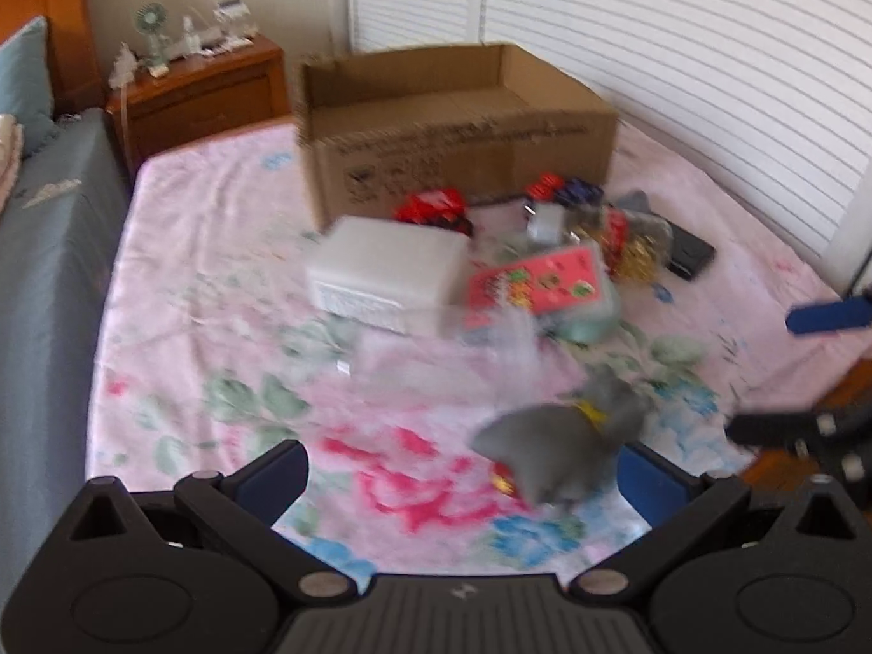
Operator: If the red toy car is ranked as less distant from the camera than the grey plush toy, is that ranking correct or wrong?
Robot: wrong
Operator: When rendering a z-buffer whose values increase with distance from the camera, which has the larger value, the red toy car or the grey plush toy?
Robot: the red toy car
